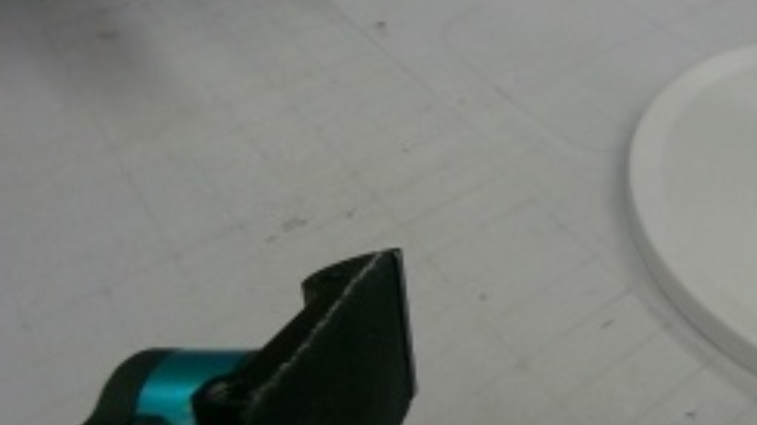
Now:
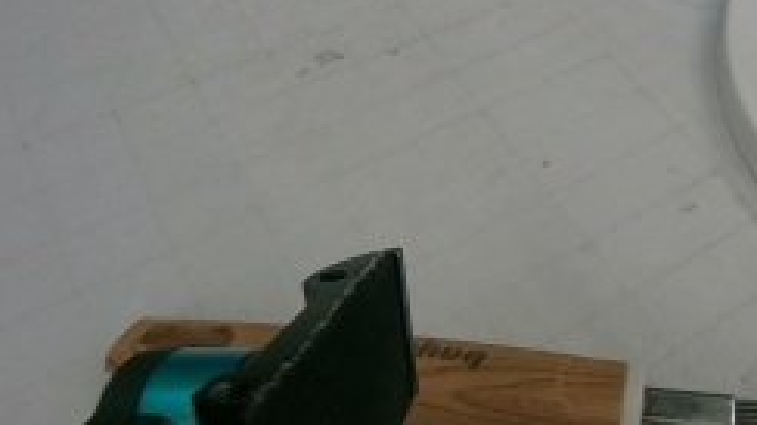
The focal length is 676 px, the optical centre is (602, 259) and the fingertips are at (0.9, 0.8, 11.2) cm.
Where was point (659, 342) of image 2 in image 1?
out of view
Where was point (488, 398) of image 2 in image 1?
out of view
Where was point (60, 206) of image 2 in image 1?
[57, 376]
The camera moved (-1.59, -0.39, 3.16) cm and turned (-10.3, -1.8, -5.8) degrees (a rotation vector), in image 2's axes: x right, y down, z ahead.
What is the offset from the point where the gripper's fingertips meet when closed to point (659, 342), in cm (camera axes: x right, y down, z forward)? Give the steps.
Match in image 1: out of view, so can't triangulate
Depth by eye ≈ 16.9 cm
Right of the camera = (x − centre x) × depth / focal length = (659 − 602) × 16.9 / 676 = 1.4 cm
Down from the camera = (y − centre y) × depth / focal length = (342 − 259) × 16.9 / 676 = 2.1 cm
From the fingertips = (right, down, depth) − fingertips = (1.4, 2.1, 16.9) − (0.9, 0.8, 11.2) = (0.5, 1.3, 5.7) cm
If I closed now, would that point be between the fingertips? no
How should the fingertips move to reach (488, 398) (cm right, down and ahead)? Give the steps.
Match in image 1: out of view, so can't triangulate
Depth by eye ≈ 13.8 cm
Right of the camera = (x − centre x) × depth / focal length = (488 − 602) × 13.8 / 676 = -2.3 cm
Down from the camera = (y − centre y) × depth / focal length = (398 − 259) × 13.8 / 676 = 2.8 cm
From the fingertips = (right, down, depth) − fingertips = (-2.3, 2.8, 13.8) − (0.9, 0.8, 11.2) = (-3.2, 2.0, 2.6) cm
If I closed now, would that point be between the fingertips? no
